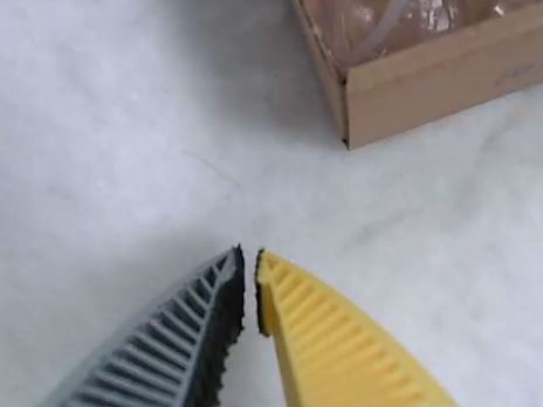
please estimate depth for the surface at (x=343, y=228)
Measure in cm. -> 17.9 cm
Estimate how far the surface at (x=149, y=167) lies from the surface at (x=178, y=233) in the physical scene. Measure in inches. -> 1.0 in
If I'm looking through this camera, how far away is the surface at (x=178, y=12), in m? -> 0.197 m
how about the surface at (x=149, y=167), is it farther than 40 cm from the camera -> no
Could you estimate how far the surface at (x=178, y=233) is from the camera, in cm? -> 18.6 cm
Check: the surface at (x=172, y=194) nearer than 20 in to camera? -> yes
